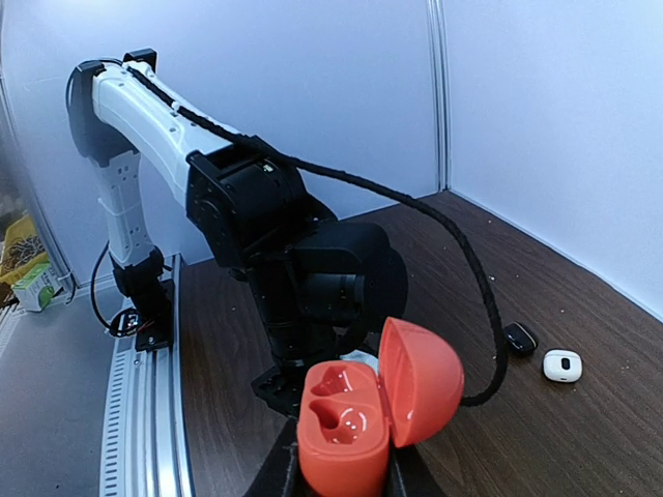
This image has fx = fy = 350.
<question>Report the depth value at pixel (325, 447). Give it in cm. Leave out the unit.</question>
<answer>6.6</answer>
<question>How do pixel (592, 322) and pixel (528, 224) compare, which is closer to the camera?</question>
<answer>pixel (592, 322)</answer>
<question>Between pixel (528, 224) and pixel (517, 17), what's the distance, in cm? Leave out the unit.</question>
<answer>44.1</answer>
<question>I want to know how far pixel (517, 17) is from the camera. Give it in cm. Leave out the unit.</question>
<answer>52.8</answer>
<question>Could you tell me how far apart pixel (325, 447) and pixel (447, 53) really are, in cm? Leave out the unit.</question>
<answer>92.4</answer>
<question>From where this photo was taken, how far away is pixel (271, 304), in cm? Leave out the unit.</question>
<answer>26.1</answer>
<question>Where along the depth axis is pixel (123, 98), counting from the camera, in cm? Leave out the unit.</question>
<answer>25.5</answer>
